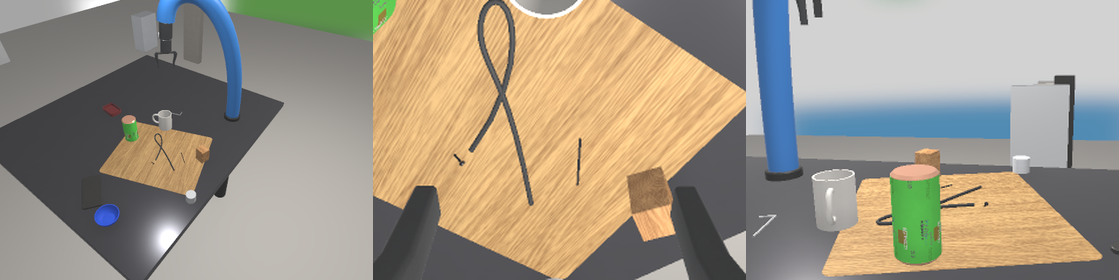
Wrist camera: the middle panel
From the camera's viewpoint, the farther of the block near (651,203) and the spot at (673,274) is the spot at (673,274).
The real-world distance between the block near (651,203) and the spot at (555,72) is approximately 175mm.
The 3D distance between the spot at (556,126) and the spot at (551,250) comes to 202mm.
The spot at (523,276) appears at a camera distance of 668mm.
Of the spot at (555,72) and the spot at (430,266), the one farther from the camera is the spot at (430,266).
The distance between the lens and the spot at (556,126) is 515mm.
Of the spot at (551,250) and the spot at (738,51), nearest the camera position is the spot at (738,51).
